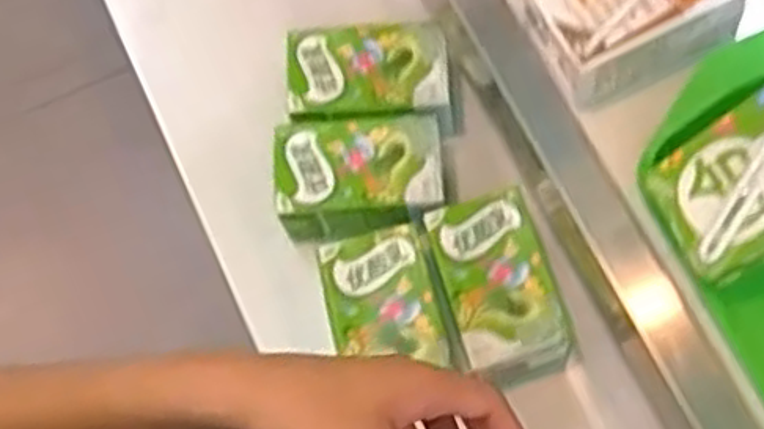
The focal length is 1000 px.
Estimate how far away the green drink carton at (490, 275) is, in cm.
63.3
